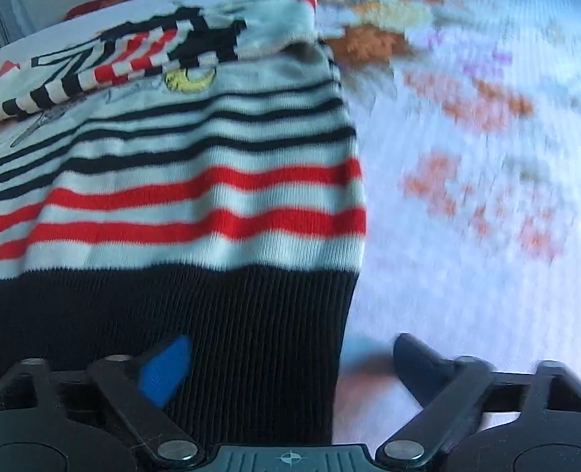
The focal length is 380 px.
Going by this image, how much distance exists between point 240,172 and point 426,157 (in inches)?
4.68

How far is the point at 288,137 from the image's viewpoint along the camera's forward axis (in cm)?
25.2

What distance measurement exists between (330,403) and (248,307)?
0.189 feet

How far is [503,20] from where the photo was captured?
0.40 m

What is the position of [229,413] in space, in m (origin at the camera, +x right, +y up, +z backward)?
(-0.024, -0.070, -0.141)

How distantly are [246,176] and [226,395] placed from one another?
13.1cm

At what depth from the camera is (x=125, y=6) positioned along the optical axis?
60.7 centimetres

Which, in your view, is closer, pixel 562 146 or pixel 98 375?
pixel 98 375

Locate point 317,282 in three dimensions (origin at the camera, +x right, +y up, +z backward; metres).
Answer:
(0.012, -0.021, -0.177)

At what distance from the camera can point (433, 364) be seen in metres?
0.10

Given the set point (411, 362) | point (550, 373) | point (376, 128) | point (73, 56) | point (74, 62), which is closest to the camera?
point (550, 373)

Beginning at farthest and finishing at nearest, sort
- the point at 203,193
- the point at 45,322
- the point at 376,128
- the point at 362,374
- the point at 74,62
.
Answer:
1. the point at 74,62
2. the point at 376,128
3. the point at 203,193
4. the point at 45,322
5. the point at 362,374

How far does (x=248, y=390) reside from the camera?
147 mm

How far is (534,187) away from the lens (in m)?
0.21

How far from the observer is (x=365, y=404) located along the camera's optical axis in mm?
142

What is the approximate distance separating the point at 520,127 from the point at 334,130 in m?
0.15

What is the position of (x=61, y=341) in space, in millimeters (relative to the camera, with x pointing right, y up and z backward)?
(-117, -53, -166)

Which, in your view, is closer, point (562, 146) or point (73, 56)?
point (562, 146)

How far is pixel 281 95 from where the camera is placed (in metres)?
0.29

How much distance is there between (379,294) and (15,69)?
59.6cm

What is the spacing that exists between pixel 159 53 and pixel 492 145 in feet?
1.10

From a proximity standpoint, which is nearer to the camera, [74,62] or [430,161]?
[430,161]

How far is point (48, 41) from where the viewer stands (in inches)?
22.23
